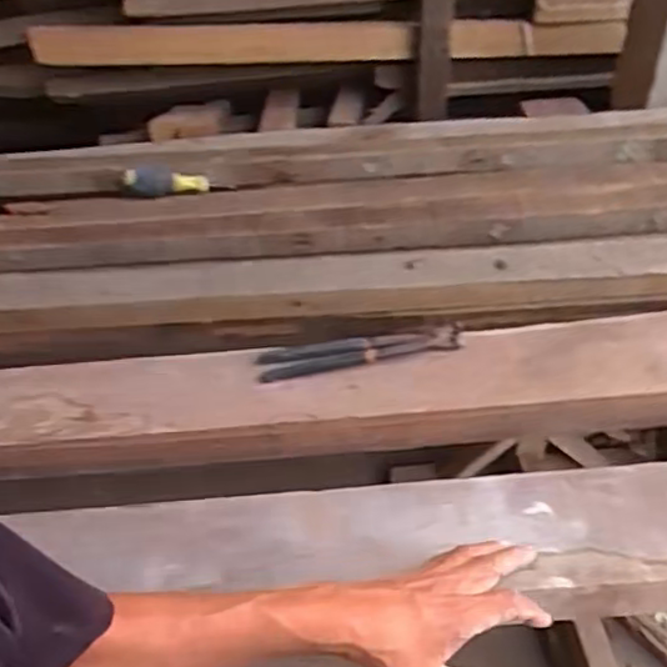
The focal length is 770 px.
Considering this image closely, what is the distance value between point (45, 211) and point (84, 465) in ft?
1.42

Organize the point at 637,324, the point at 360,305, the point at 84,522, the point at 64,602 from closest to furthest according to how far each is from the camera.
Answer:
1. the point at 64,602
2. the point at 84,522
3. the point at 637,324
4. the point at 360,305

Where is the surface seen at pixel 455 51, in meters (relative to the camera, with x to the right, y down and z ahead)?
(0.238, -0.535, 1.529)

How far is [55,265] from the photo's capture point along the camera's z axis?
3.447ft

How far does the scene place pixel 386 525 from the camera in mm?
676

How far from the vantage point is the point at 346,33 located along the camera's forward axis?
1556mm

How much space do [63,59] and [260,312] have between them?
861mm

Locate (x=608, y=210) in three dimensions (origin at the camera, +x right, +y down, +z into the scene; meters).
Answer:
(0.351, -0.153, 0.976)

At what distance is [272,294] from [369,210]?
19.4 centimetres

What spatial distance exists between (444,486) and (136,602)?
0.30m

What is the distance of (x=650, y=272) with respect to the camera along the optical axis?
866mm

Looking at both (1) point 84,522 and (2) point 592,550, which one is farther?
(1) point 84,522

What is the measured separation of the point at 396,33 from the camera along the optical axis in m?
1.53

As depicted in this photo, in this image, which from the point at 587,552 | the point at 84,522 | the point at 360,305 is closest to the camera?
the point at 587,552

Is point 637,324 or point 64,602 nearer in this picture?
point 64,602

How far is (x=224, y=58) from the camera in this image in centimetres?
152.5

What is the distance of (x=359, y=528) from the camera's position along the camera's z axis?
2.220 ft

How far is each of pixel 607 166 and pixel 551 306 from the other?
0.861ft

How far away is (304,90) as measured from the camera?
1660 mm

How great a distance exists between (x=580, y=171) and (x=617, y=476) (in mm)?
502

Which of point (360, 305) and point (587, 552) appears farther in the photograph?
point (360, 305)

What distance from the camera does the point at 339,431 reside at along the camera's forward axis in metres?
0.80

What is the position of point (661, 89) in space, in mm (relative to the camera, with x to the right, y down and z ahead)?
(525, -385, 1242)
